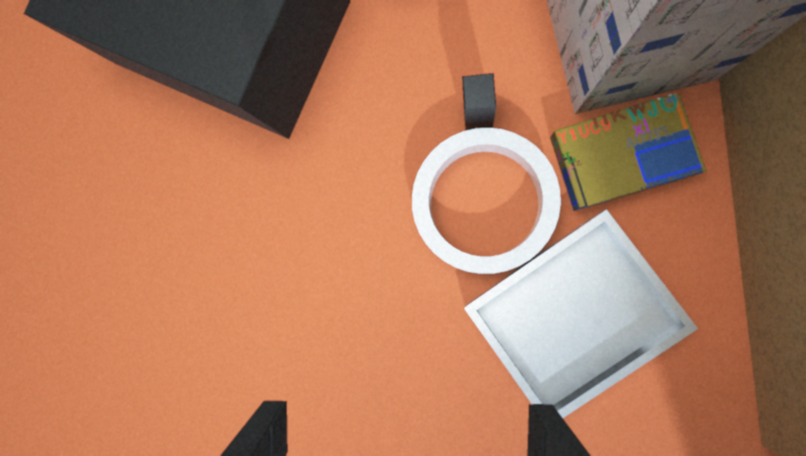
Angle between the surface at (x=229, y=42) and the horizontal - 0 degrees
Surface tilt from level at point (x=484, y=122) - 90 degrees
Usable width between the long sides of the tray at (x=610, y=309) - 8cm
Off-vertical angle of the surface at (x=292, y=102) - 0 degrees
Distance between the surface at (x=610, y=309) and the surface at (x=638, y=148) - 11cm
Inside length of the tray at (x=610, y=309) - 10cm
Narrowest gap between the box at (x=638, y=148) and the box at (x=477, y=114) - 4cm
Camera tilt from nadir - 8 degrees
